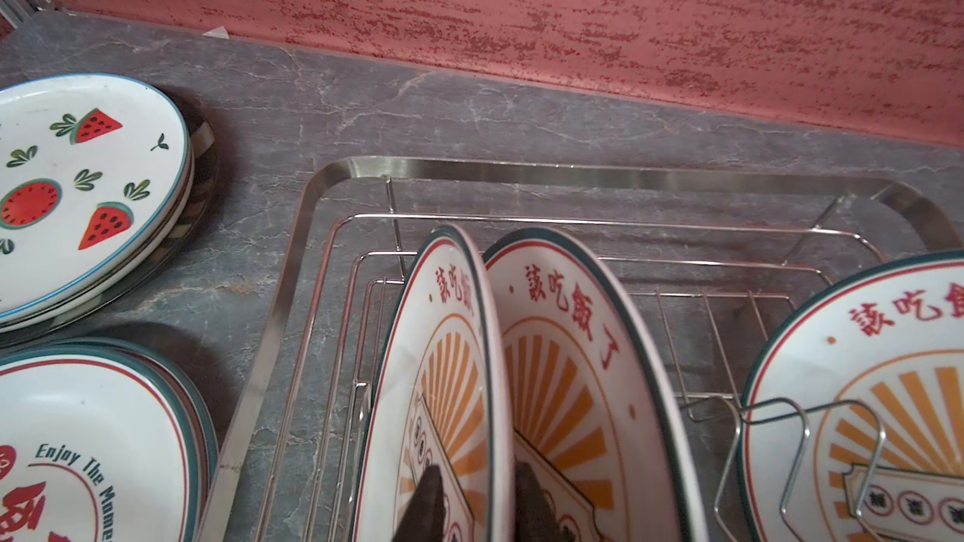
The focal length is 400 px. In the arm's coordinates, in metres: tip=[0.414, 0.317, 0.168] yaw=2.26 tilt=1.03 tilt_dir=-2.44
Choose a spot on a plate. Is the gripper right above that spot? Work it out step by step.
Plate: at (926, 339)
Going straight down, the gripper lands at: (466, 490)
Gap right in the image ~ 0.200 m
Gap up in the image ~ 0.057 m
Image right, in the arm's axes = (cos(yaw), sin(yaw)) = (cos(2.26), sin(2.26)) = (-0.636, 0.772)
Image up, in the arm's axes = (-sin(yaw), cos(yaw)) = (-0.772, -0.636)
Move = gap right * image right + gap up * image up = 0.200 * (-0.636, 0.772) + 0.057 * (-0.772, -0.636) = (-0.171, 0.118) m
New position = tip + move = (0.414, 0.317) + (-0.171, 0.118) = (0.243, 0.435) m
Length of the move = sqrt((-0.171)**2 + 0.118**2) = 0.208 m
Lined up (within 0.02 m)? 0.208 >= 0.02, so no
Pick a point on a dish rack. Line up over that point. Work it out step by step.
Dish rack: at (723, 247)
Going straight down, the gripper lands at: (466, 490)
Gap right in the image ~ 0.197 m
Gap up in the image ~ 0.165 m
Image right, in the arm's axes = (cos(yaw), sin(yaw)) = (cos(2.26), sin(2.26)) = (-0.636, 0.772)
Image up, in the arm's axes = (-sin(yaw), cos(yaw)) = (-0.772, -0.636)
Move = gap right * image right + gap up * image up = 0.197 * (-0.636, 0.772) + 0.165 * (-0.772, -0.636) = (-0.253, 0.047) m
New position = tip + move = (0.414, 0.317) + (-0.253, 0.047) = (0.161, 0.364) m
Length of the move = sqrt((-0.253)**2 + 0.047**2) = 0.257 m
Lined up before the move (within 0.02 m)? 0.257 >= 0.02, so no
